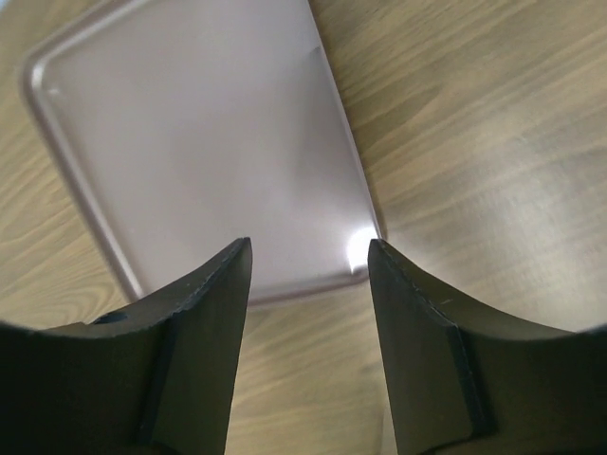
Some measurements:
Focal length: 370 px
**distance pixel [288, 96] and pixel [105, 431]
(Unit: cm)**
~18.3 cm

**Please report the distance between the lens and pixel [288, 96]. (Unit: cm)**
20.1 cm.

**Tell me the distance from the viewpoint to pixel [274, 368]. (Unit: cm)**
It's roughly 25.1 cm from the lens.

